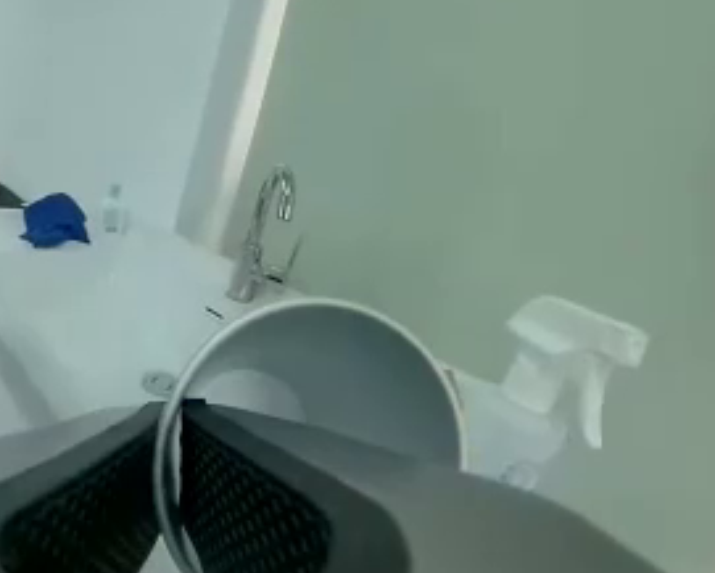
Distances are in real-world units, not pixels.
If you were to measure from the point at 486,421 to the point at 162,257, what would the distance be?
72.3 cm

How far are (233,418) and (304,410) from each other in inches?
1.98

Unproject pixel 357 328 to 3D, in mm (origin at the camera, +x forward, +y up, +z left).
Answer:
(132, -13, 0)

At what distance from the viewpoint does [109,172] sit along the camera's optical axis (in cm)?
90.4

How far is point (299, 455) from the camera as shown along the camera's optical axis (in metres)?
0.084

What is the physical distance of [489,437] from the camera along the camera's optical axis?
23.7 centimetres

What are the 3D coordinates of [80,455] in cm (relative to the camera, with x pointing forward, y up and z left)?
(6.5, -3.8, 5.1)

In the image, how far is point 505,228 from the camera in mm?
791

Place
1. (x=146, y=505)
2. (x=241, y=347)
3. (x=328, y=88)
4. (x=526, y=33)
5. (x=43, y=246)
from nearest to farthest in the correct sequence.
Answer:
(x=146, y=505), (x=241, y=347), (x=43, y=246), (x=526, y=33), (x=328, y=88)

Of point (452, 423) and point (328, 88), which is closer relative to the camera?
point (452, 423)

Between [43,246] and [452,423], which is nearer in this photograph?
[452,423]

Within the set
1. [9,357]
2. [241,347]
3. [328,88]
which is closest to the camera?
[241,347]

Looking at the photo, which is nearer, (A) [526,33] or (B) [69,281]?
(B) [69,281]

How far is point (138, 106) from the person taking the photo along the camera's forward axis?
0.842 metres

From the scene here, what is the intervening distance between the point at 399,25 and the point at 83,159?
0.966 metres

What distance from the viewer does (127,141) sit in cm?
86.7

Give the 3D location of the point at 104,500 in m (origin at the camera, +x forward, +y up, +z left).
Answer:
(0.070, -0.049, 0.048)

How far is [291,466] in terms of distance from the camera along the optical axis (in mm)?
80

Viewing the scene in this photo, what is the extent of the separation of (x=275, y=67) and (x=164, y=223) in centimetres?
48.8

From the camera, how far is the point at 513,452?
0.224 m

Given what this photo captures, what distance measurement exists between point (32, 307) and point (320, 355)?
0.541m

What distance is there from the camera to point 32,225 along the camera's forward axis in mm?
586

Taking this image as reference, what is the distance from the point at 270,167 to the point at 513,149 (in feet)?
1.749
